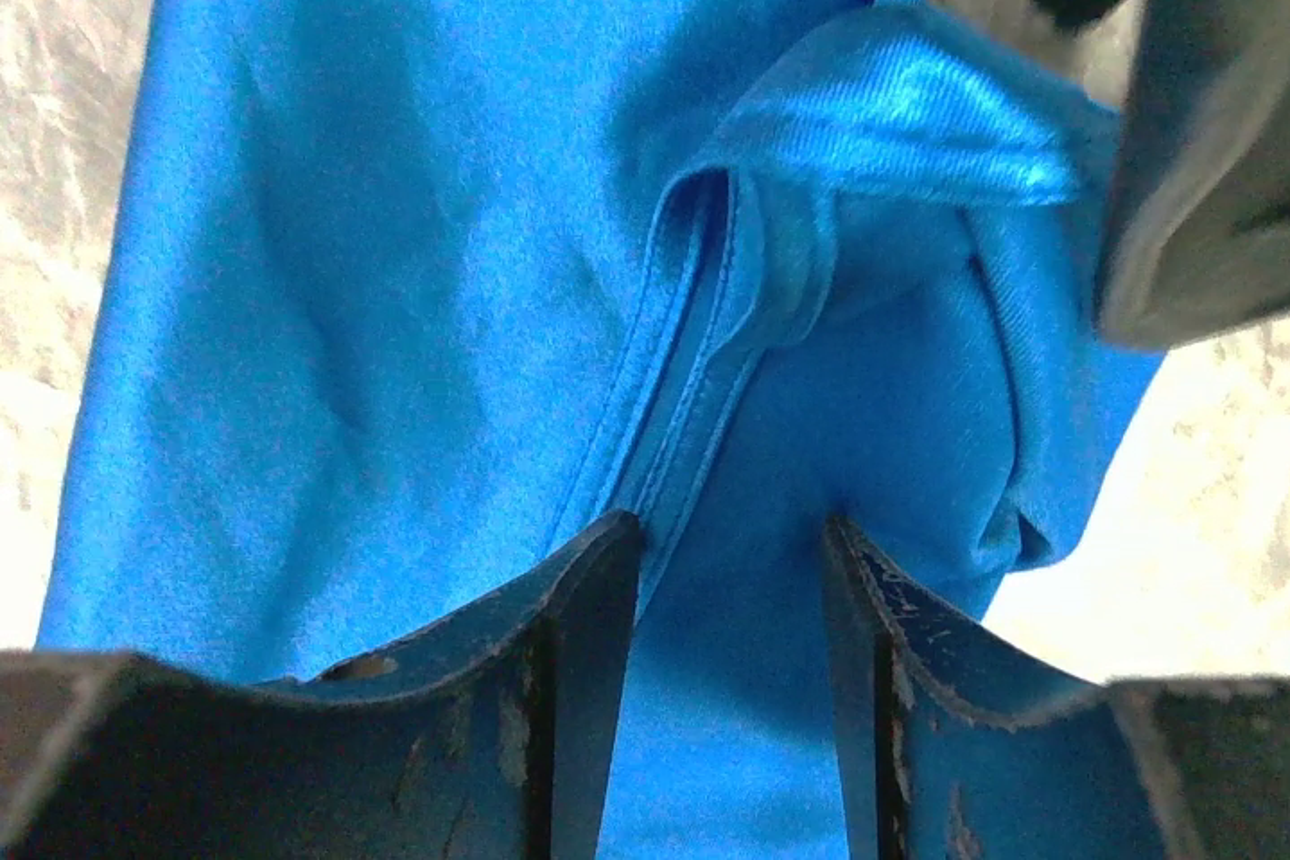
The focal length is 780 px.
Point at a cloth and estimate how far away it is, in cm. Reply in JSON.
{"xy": [573, 257], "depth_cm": 14.0}
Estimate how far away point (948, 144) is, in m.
0.122
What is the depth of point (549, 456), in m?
0.146
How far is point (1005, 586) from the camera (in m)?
0.158
